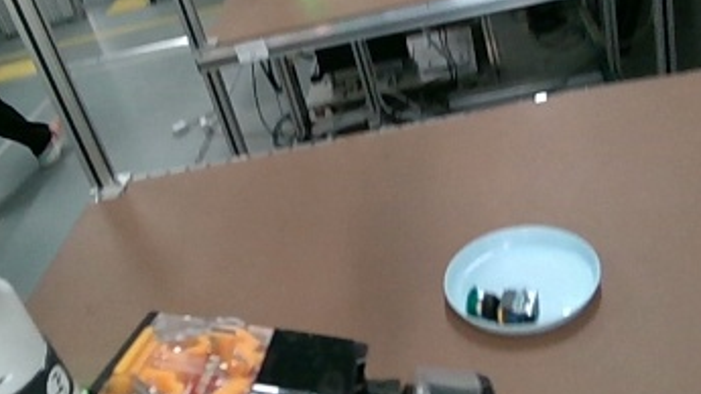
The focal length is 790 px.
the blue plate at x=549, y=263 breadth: 18.2 cm
